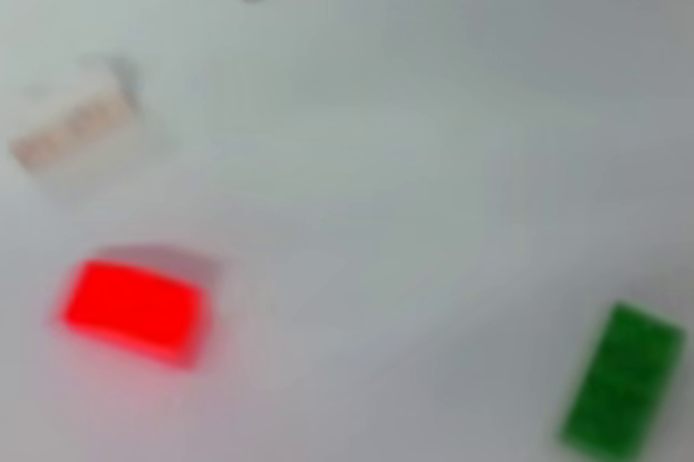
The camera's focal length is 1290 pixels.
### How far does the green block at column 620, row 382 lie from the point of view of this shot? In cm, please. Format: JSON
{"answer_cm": 27.2}

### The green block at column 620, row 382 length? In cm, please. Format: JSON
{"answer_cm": 3.5}

